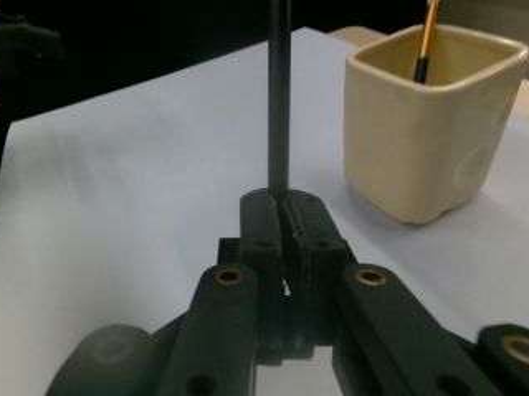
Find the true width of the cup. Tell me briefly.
Approximately 0.101 meters.

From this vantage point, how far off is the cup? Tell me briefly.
About 0.201 meters.

